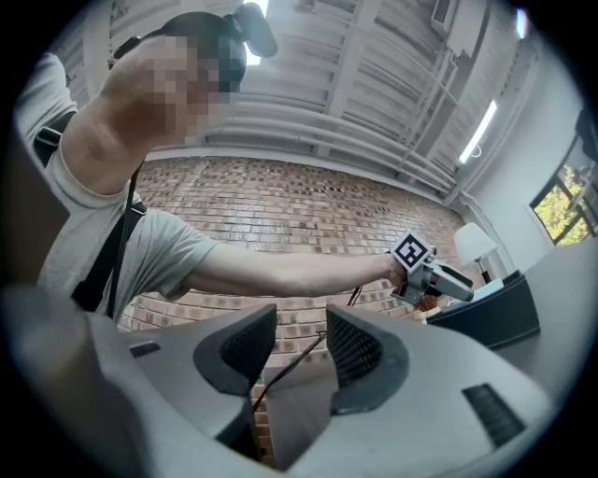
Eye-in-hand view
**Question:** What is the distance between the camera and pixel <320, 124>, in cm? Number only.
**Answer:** 124.1

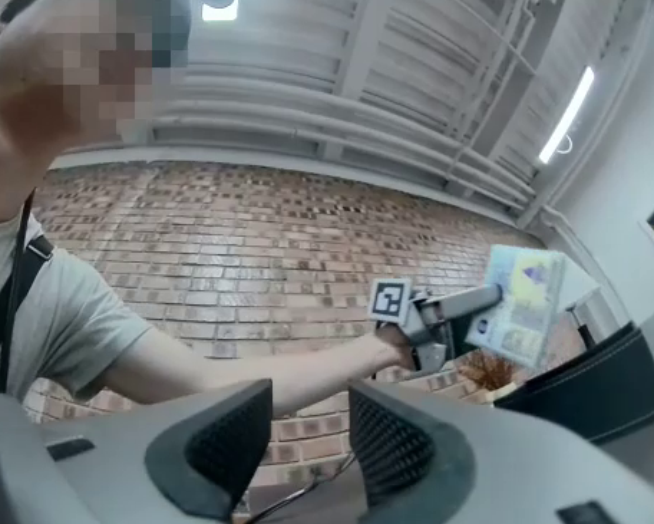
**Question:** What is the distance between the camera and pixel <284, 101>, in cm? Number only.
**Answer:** 128.5

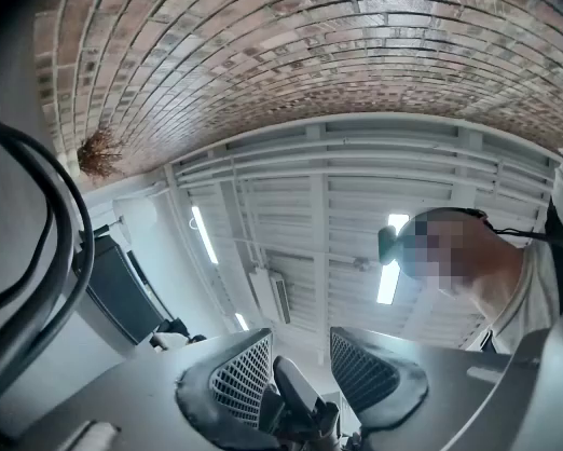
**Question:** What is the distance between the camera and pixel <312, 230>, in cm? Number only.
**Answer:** 223.6

